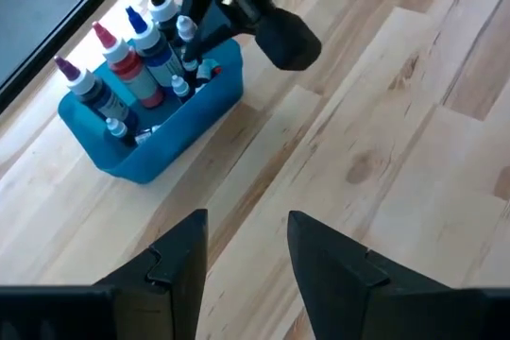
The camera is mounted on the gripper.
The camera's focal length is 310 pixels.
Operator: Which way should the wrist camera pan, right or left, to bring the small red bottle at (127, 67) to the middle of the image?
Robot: Left
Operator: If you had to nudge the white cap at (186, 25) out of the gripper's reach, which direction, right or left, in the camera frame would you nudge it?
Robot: Left
